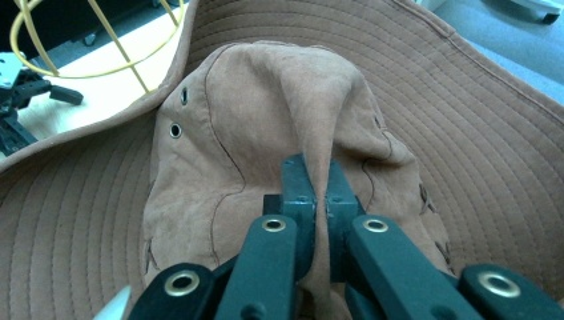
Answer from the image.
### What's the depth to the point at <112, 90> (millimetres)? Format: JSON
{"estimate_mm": 493}

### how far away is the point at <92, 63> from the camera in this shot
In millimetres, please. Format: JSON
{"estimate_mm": 518}

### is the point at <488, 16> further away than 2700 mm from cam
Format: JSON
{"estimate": false}

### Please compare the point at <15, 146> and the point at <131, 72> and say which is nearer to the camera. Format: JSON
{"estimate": "point at <15, 146>"}

